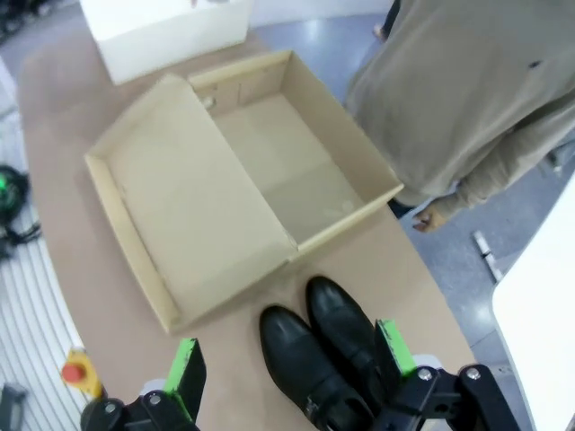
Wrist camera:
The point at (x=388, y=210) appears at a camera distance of 61.2 cm.
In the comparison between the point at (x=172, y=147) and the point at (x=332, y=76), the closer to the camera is the point at (x=172, y=147).
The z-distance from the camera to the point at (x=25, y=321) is 50.7 cm.
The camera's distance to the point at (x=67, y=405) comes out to 47.2 cm.
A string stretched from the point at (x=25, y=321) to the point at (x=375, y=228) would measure 75.0 cm.
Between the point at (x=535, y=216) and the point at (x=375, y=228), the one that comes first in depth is the point at (x=375, y=228).
